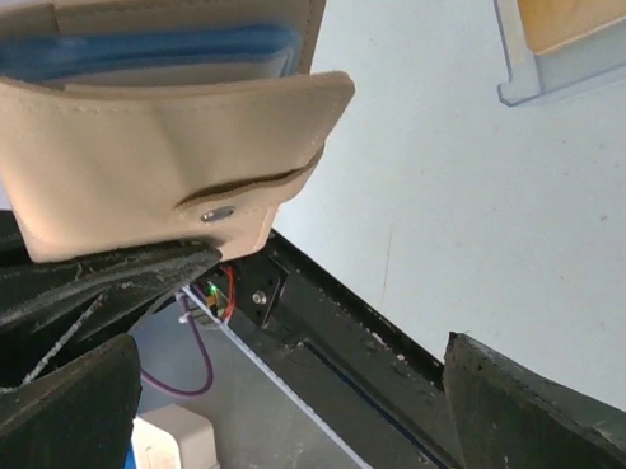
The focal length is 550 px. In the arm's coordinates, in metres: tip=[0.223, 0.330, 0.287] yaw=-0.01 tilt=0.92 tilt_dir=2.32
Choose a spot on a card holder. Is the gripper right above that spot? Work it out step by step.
Card holder: at (157, 165)
Spot straight below the gripper: (581, 226)
Offset right in the image ~ -0.016 m
Offset up in the image ~ 0.048 m
Image right, in the arm's axes = (cos(yaw), sin(yaw)) = (cos(-0.01), sin(-0.01)) = (1.000, -0.010)
Image up, in the arm's axes = (-sin(yaw), cos(yaw)) = (0.010, 1.000)
Move = offset right * image right + offset up * image up = -0.016 * (1.000, -0.010) + 0.048 * (0.010, 1.000) = (-0.016, 0.048) m
New position = tip + move = (0.223, 0.330) + (-0.016, 0.048) = (0.207, 0.378) m
Length of the move = sqrt((-0.016)**2 + 0.048**2) = 0.051 m
Lined up (within 0.02 m)? 0.051 >= 0.02, so no
